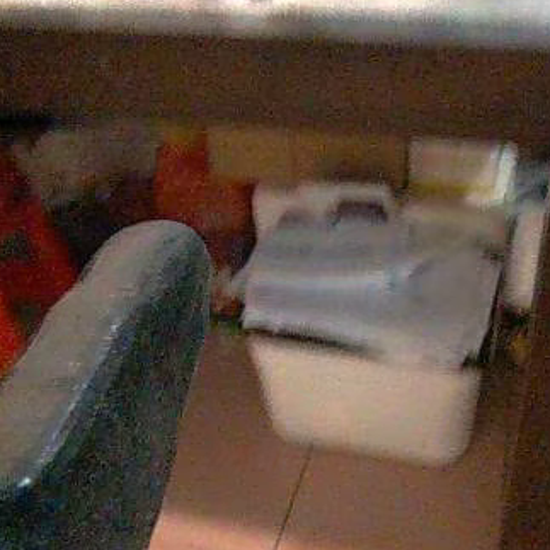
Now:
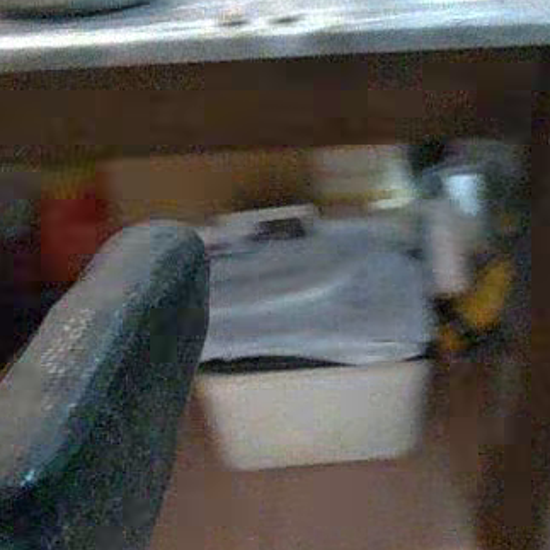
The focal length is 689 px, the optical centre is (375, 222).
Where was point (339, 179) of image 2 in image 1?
[437, 166]
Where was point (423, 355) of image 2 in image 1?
[471, 366]
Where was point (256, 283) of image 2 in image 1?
[321, 259]
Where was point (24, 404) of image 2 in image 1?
on the gripper
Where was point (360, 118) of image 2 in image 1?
[338, 109]
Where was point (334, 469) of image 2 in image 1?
[375, 459]
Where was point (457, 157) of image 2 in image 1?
out of view
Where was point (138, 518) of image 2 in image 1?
on the gripper
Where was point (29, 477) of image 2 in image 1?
on the gripper
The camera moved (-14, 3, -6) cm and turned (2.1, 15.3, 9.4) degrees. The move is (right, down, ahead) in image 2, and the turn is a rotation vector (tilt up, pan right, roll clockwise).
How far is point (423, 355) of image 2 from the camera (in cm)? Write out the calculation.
Same point in image 1: (471, 366)
Lens distortion: small
With the camera's turn undone = (471, 366) rotated by (-2.1, -15.3, -9.4) degrees = (311, 389)
Disparity in x = 311 - 423 = -112 px
Pixels from centre = 311 - 375 = -64 px
Depth = (focal length * move right - pixels from centre * move ahead) / disparity = (689 * (-14) - (-64) * (-6)) / (-112) = (-9646 - 384) / (-112) = -10030 / (-112) = 89.6 cm
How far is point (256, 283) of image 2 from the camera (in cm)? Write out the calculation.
Same point in image 1: (321, 259)
Lens distortion: small
With the camera's turn undone = (321, 259) rotated by (-2.1, -15.3, -9.4) degrees = (137, 312)
Disparity in x = 137 - 256 = -119 px
Pixels from centre = 137 - 375 = -238 px
Depth = (focal length * move right - pixels from centre * move ahead) / disparity = (689 * (-14) - (-238) * (-6)) / (-119) = (-9646 - 1428) / (-119) = -11074 / (-119) = 93.1 cm
